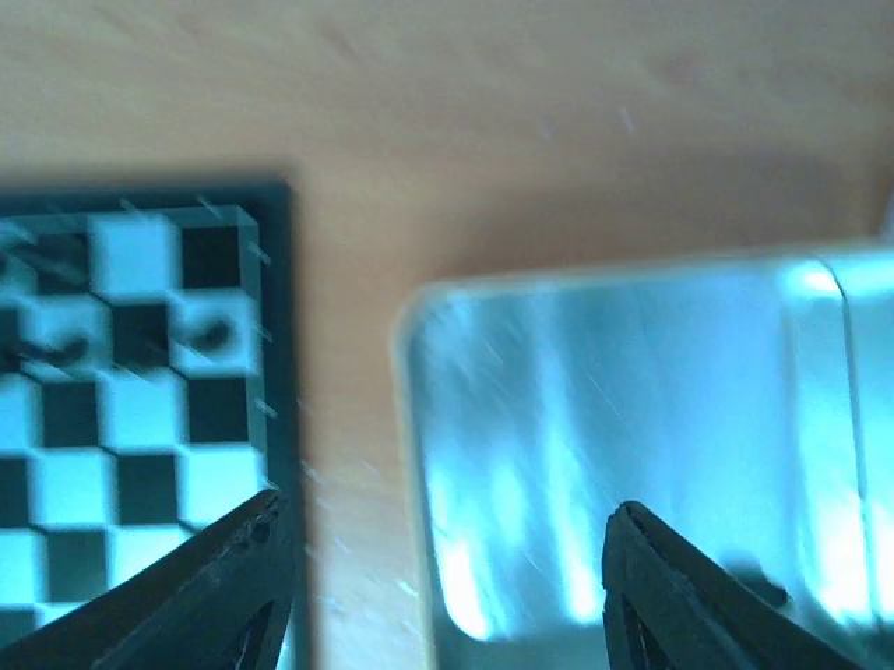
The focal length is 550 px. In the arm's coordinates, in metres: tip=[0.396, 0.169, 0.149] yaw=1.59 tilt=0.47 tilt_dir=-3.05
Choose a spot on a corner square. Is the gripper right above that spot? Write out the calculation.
Corner square: pixel (210, 250)
Where the gripper would land: (469, 405)
Error right in the picture ~ -0.104 m
Error up in the picture ~ 0.066 m
Picture right, in the arm's axes = (cos(yaw), sin(yaw)) = (cos(1.59), sin(1.59)) = (-0.019, 1.000)
Picture up, in the arm's axes = (-sin(yaw), cos(yaw)) = (-1.000, -0.019)
Move = error right * picture right + error up * picture up = -0.104 * (-0.019, 1.000) + 0.066 * (-1.000, -0.019) = (-0.064, -0.105) m
New position = tip + move = (0.396, 0.169) + (-0.064, -0.105) = (0.332, 0.064) m
Distance to move = sqrt((-0.064)**2 + (-0.105)**2) = 0.123 m
Lined up (within 0.02 m)? 0.123 >= 0.02, so no
